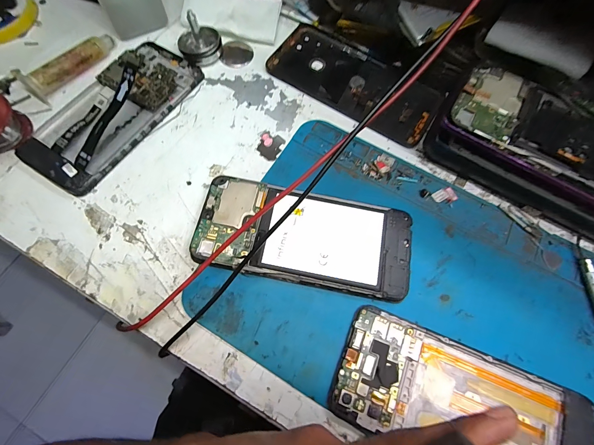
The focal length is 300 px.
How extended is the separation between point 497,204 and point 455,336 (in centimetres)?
11.8

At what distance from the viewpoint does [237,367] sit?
19.8 centimetres

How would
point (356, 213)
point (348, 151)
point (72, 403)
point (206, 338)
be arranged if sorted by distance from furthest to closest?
1. point (72, 403)
2. point (348, 151)
3. point (356, 213)
4. point (206, 338)

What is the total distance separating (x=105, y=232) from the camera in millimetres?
226

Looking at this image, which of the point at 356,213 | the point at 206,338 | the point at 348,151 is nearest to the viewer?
the point at 206,338

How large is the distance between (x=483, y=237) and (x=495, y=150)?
0.226 ft

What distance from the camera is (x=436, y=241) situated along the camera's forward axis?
0.767ft

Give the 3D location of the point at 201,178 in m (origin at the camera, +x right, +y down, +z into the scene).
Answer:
(-0.079, -0.036, 0.246)

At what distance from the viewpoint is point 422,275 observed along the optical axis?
224 millimetres

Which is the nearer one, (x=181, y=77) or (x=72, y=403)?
(x=181, y=77)

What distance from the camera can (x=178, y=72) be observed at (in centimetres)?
27.7

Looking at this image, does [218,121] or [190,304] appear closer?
[190,304]

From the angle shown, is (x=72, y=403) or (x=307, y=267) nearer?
(x=307, y=267)

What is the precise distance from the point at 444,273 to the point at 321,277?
9.5 centimetres

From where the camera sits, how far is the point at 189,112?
0.268 meters

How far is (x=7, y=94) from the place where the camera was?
0.882 ft

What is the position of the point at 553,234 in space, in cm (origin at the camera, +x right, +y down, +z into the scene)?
(20.7, 1.0, 24.0)

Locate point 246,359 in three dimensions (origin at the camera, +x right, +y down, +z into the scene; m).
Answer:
(-0.034, 0.092, 0.200)

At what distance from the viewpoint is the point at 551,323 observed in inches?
8.58

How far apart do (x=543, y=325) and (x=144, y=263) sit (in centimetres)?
29.6

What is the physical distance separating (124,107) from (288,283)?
0.208m

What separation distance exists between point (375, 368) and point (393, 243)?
88mm

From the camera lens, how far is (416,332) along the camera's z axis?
204mm
